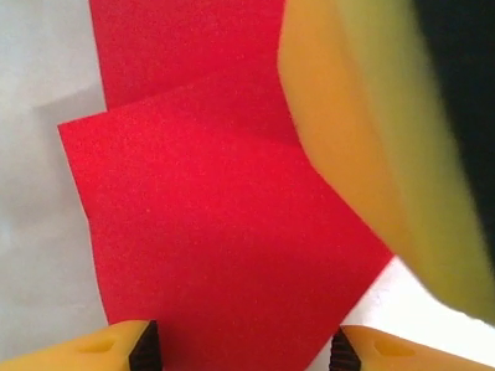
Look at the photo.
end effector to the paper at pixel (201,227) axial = 2.1 centimetres
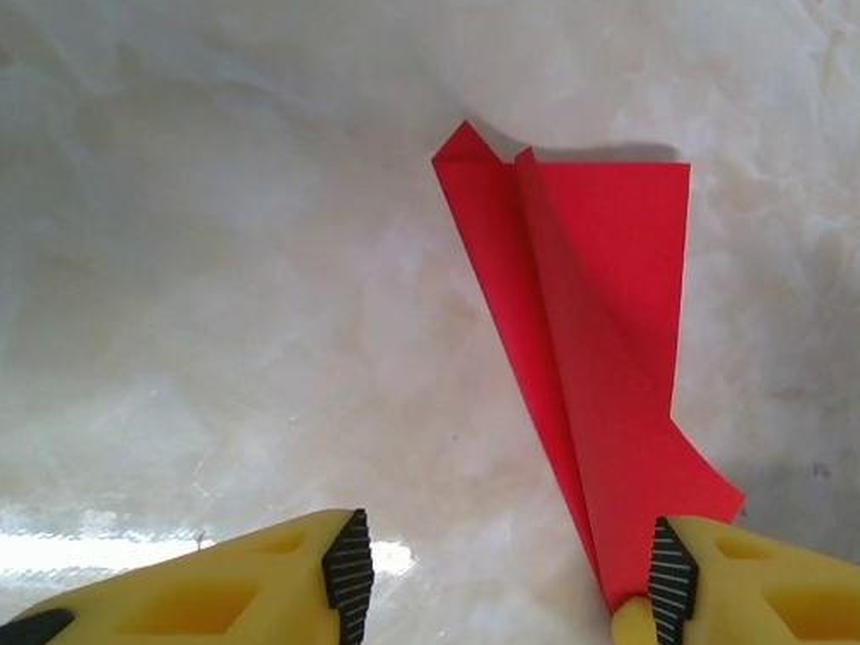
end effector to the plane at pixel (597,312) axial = 10.2 centimetres
